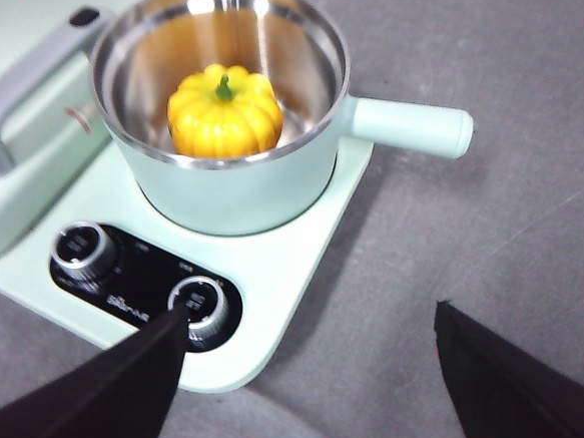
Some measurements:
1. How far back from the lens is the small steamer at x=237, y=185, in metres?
about 0.262 m
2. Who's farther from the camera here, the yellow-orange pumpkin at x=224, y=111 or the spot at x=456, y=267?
the spot at x=456, y=267
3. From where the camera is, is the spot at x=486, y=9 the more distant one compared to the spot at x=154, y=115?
yes
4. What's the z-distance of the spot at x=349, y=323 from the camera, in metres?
about 0.341 m
